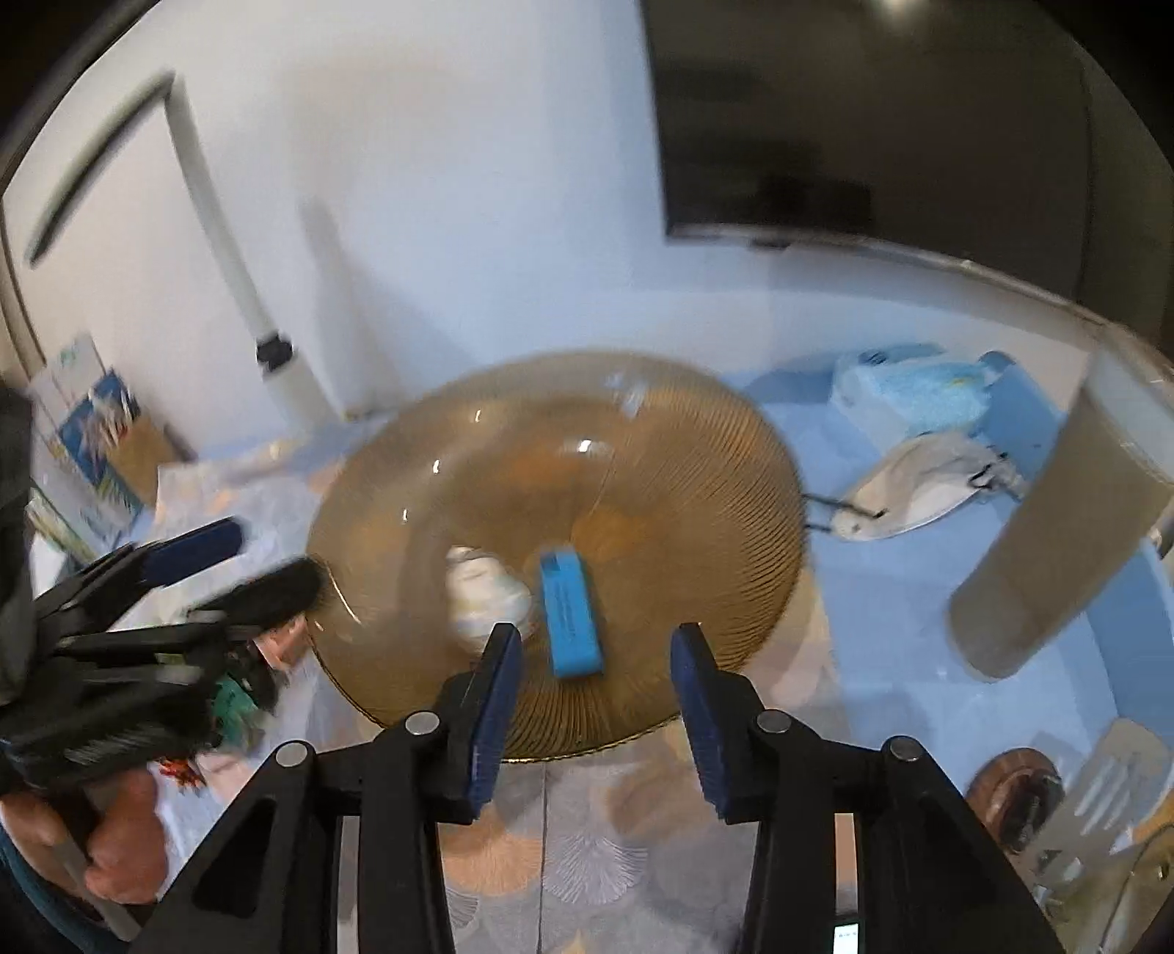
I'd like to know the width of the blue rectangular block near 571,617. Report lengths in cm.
2.7 centimeters wide.
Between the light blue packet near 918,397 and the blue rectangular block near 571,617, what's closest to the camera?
The blue rectangular block is nearer the lens.
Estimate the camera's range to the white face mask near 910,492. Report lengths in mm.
Approximately 261 millimeters.
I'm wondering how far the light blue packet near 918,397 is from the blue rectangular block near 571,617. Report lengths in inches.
Estimated: 12.5 inches.
